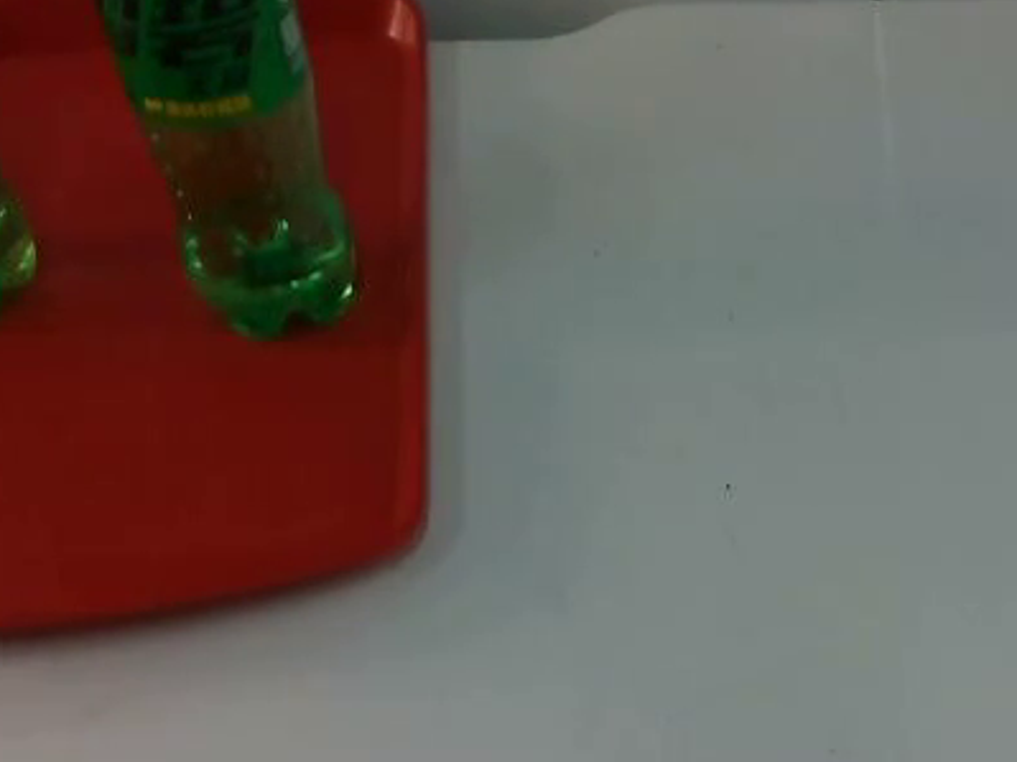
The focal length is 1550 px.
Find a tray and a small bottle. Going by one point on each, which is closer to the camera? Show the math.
Tray: at (98, 457), depth ≈ 53.9 cm
Small bottle: at (200, 11), depth ≈ 47.6 cm
Comparison: 47.6 < 53.9
Closer to the camera: small bottle
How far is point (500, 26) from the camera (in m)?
0.742
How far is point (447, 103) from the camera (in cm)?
67.8
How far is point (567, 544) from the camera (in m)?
0.513
